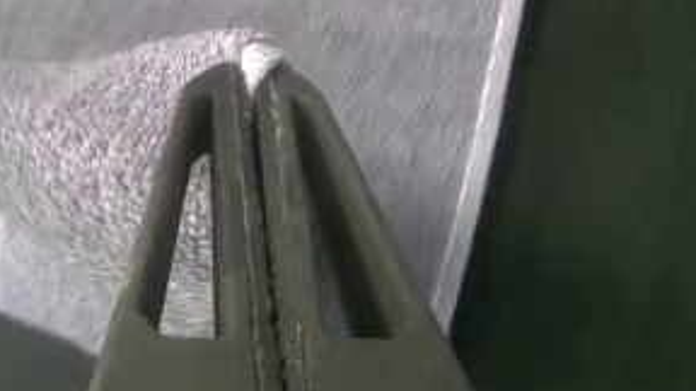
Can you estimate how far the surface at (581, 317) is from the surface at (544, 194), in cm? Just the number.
3.3
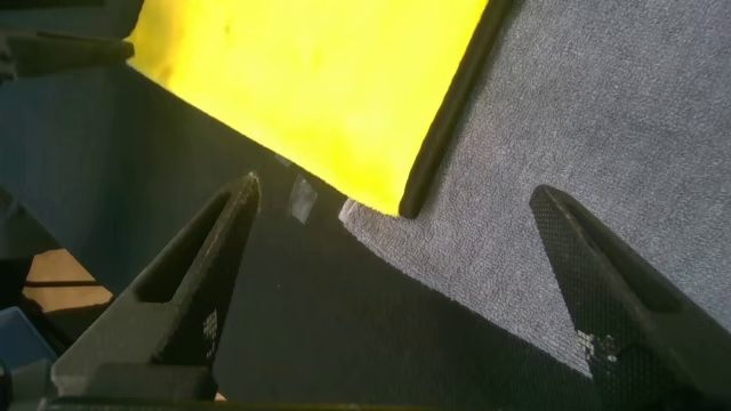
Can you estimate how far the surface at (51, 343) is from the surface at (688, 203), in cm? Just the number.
56.0
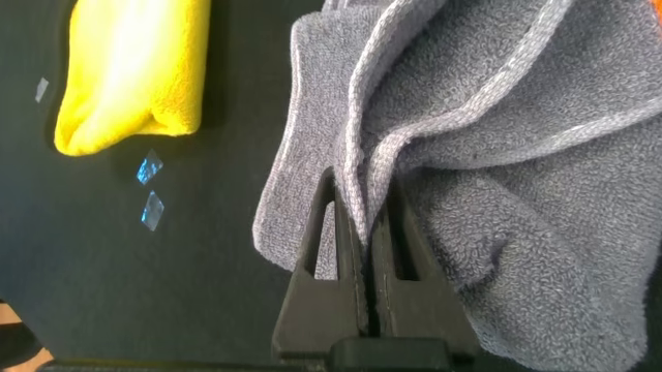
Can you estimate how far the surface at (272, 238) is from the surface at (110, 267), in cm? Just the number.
19.8
